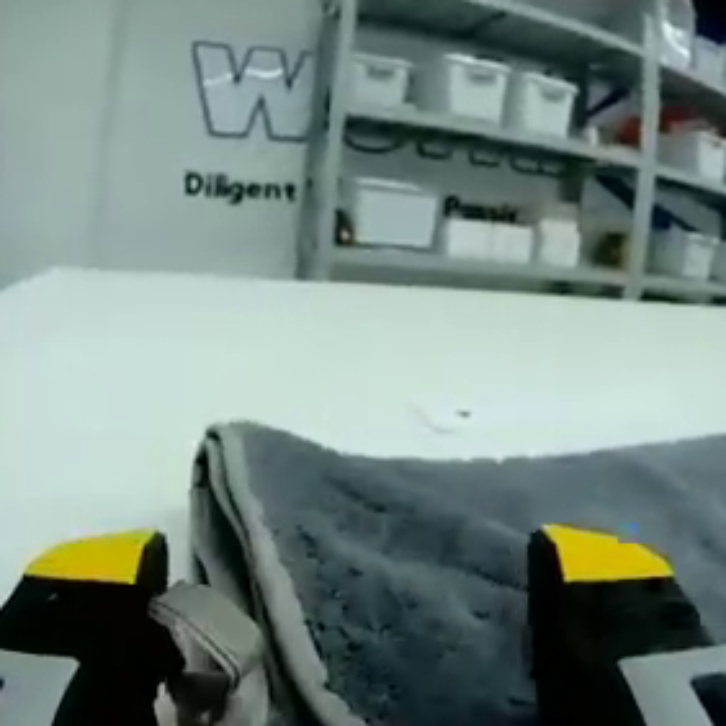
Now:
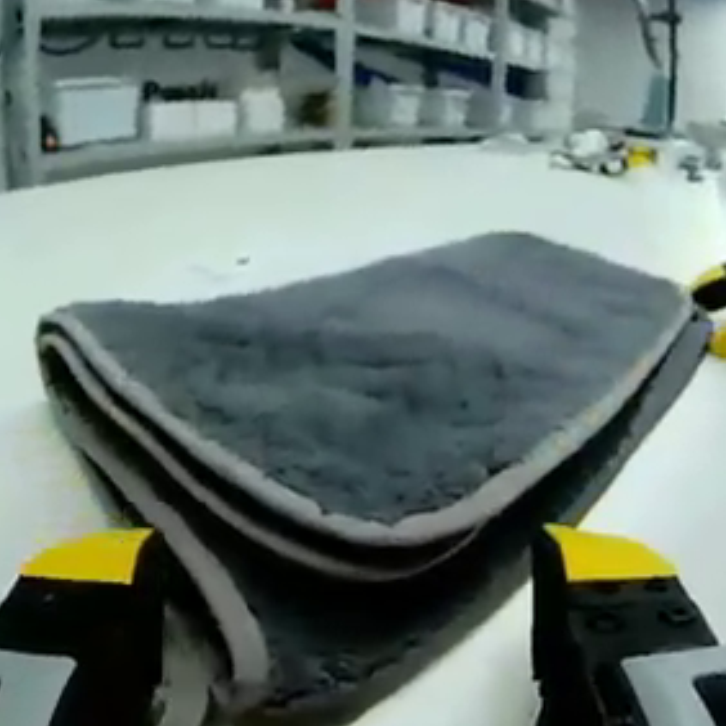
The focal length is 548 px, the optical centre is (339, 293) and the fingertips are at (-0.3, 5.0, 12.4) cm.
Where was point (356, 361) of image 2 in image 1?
[480, 570]
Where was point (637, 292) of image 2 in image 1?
out of view
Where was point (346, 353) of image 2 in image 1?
[477, 557]
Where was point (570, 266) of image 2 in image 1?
out of view
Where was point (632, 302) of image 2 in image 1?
out of view
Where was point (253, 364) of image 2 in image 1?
[378, 532]
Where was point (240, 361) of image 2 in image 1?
[366, 524]
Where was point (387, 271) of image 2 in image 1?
[589, 466]
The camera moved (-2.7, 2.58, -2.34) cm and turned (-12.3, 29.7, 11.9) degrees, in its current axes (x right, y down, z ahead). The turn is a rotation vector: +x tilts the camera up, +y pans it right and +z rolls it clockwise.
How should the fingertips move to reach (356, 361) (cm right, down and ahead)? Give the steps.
Same point in image 1: (480, 570)
Lens distortion: too large to triangulate
Depth by eye ~ 19.0 cm
Right of the camera = (x - centre x) * depth / focal length = (356 - 339) * 19.0 / 548 = 0.6 cm
Down from the camera = (y - centre y) * depth / focal length = (361 - 293) * 19.0 / 548 = 2.4 cm
From the fingertips = (right, down, depth) - fingertips = (0.6, 2.4, 19.0) - (-0.3, 5.0, 12.4) = (0.9, -2.6, 6.6) cm
Would the fingertips close on that exact spot? no
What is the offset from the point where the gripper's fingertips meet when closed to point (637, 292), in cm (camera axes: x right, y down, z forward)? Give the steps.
Same point in image 1: out of view, so can't triangulate
Depth by eye ~ 29.2 cm
Right of the camera ~ 17.7 cm
Down from the camera ~ -0.1 cm
From the fingertips = (right, down, depth) - fingertips = (17.7, -0.1, 29.2) - (-0.3, 5.0, 12.4) = (18.0, -5.1, 16.8) cm
Would the fingertips close on that exact spot? no
